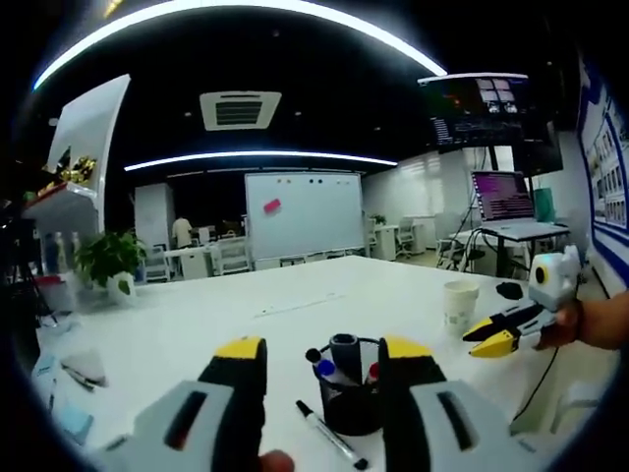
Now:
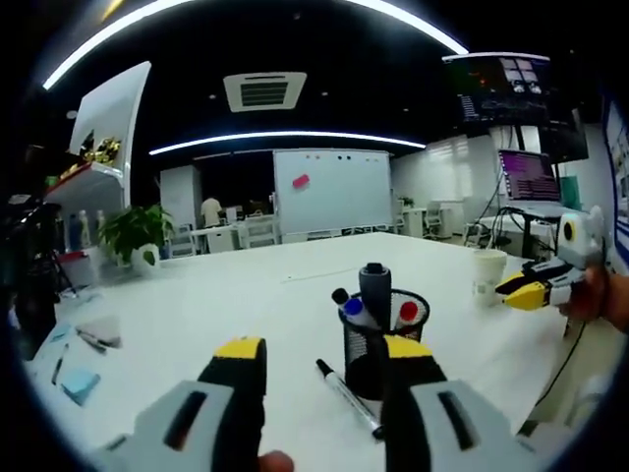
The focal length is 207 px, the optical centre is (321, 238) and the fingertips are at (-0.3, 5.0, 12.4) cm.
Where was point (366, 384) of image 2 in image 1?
[344, 424]
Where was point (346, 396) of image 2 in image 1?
[326, 435]
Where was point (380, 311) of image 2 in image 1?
[351, 370]
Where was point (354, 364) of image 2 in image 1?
[332, 402]
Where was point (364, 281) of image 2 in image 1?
[335, 349]
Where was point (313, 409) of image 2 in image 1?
[297, 446]
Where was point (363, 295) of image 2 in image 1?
[335, 358]
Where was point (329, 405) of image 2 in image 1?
[311, 442]
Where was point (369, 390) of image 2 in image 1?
[347, 428]
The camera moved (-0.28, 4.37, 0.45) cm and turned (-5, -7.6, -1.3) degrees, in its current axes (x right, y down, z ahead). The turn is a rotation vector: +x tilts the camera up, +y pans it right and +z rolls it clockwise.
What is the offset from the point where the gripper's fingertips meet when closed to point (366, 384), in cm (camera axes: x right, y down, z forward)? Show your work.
Match in image 1: (344, 424)
Lens distortion: too large to triangulate
Depth: about 16.5 cm
Right of the camera: about 4.4 cm
Down from the camera: about 14.5 cm
Offset = (right, down, depth) - fingertips = (4.4, 14.5, 16.5) - (-0.3, 5.0, 12.4) = (4.7, 9.5, 4.1) cm
If I closed now, would that point be between the fingertips? no
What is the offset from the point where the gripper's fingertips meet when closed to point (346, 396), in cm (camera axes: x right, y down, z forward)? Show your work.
Match in image 1: (326, 435)
Lens distortion: too large to triangulate
Depth: about 16.2 cm
Right of the camera: about 2.5 cm
Down from the camera: about 15.8 cm
Offset = (right, down, depth) - fingertips = (2.5, 15.8, 16.2) - (-0.3, 5.0, 12.4) = (2.8, 10.8, 3.8) cm
If I closed now, would that point be between the fingertips? no
